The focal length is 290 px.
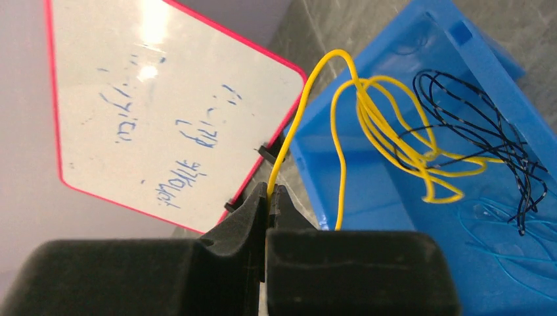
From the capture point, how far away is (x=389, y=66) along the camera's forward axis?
19.9 cm

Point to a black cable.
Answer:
[486, 118]

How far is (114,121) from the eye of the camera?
411mm

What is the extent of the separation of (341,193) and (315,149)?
4.7 cm

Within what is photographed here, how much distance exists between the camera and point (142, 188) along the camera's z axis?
511mm

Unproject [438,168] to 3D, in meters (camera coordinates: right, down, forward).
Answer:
(0.139, 0.011, 0.254)

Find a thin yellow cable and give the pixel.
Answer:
(368, 112)

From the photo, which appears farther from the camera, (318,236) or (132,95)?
(132,95)

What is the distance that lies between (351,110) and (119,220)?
68.3cm

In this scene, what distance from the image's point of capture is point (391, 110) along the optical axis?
262 mm

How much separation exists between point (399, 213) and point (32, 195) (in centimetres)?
63.3

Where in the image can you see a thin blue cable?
(519, 256)

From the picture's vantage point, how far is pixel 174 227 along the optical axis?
83.4cm

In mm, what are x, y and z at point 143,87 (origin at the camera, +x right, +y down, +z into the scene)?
(-182, -90, 368)

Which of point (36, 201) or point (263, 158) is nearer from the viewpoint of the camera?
point (263, 158)

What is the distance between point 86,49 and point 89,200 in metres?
0.386

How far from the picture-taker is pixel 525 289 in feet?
0.692

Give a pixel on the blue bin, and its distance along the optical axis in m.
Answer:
(368,178), 0.274 m

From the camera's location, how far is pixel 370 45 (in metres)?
0.189

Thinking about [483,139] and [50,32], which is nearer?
[483,139]

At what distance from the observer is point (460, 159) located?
0.764ft
